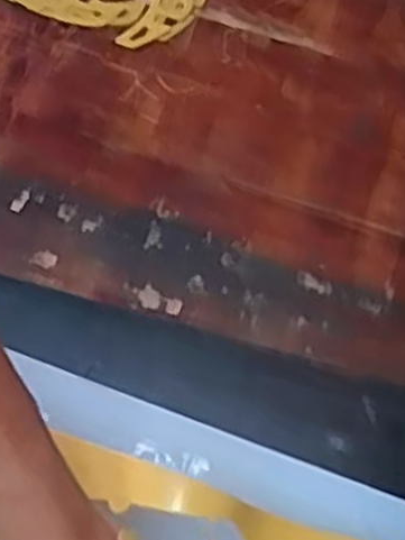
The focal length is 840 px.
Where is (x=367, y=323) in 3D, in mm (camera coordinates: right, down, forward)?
(125, 40, 678)

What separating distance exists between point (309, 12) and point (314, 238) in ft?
0.820

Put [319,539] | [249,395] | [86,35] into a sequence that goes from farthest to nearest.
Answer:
1. [86,35]
2. [249,395]
3. [319,539]

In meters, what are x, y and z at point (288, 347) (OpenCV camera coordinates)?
(0.063, 0.057, 0.656)

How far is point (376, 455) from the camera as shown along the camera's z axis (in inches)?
24.20

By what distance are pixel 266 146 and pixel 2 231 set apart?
0.788 feet

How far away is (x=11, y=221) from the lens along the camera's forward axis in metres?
0.660

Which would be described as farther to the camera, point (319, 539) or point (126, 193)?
point (126, 193)

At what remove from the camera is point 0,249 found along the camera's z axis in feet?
2.117

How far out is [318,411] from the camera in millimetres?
624

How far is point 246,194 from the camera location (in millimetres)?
713

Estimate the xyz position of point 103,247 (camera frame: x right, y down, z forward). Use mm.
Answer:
(-78, -18, 666)

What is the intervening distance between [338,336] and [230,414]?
124 mm

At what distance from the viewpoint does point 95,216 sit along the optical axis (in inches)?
26.41

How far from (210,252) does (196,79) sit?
0.178m

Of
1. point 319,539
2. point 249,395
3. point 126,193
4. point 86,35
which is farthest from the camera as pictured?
point 86,35

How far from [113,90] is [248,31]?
0.154 meters

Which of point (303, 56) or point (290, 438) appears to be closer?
point (290, 438)

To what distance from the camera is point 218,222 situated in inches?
27.47

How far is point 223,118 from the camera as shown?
746mm

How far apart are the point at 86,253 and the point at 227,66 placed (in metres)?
0.236

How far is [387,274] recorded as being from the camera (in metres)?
0.698

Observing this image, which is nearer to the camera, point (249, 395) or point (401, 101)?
point (249, 395)
